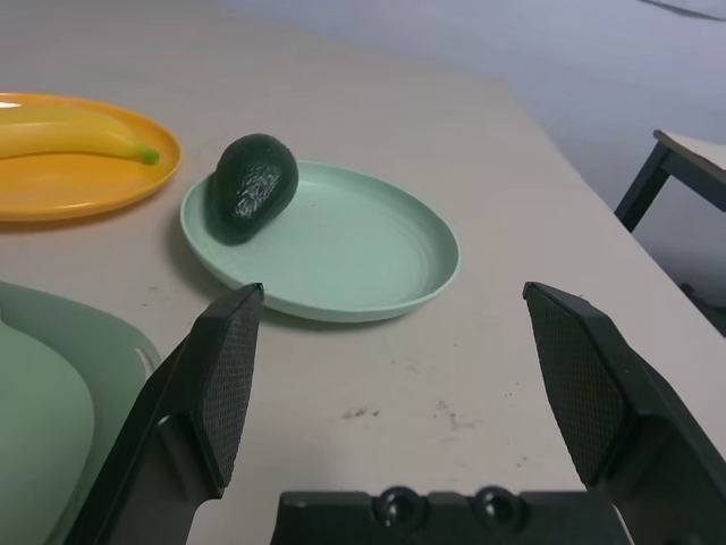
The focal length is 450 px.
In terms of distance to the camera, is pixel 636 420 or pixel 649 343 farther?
pixel 649 343

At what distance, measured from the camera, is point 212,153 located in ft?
1.325

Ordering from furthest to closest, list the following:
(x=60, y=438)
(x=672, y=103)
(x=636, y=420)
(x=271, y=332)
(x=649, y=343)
(x=672, y=103), (x=649, y=343), (x=271, y=332), (x=60, y=438), (x=636, y=420)

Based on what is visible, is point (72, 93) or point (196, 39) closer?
point (72, 93)

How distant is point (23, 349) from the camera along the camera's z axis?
20.4 centimetres

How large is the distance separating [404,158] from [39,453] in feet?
1.377

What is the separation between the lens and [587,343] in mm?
93

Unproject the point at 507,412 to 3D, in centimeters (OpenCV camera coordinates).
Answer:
(8.1, 7.5, 23.8)

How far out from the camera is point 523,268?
363mm

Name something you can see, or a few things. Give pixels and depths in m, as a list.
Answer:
- dark avocado (253, 187): 0.279 m
- pale mint green plate (352, 251): 0.317 m

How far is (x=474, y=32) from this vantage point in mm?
924

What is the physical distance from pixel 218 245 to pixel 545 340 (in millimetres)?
217

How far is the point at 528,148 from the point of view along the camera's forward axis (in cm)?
63.6

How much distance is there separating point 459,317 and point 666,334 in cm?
16.1

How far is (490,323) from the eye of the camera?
297 millimetres

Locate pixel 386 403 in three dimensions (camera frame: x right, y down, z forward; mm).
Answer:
(15, 67, 226)

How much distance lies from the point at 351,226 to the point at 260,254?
82mm

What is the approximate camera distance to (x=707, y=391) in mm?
280
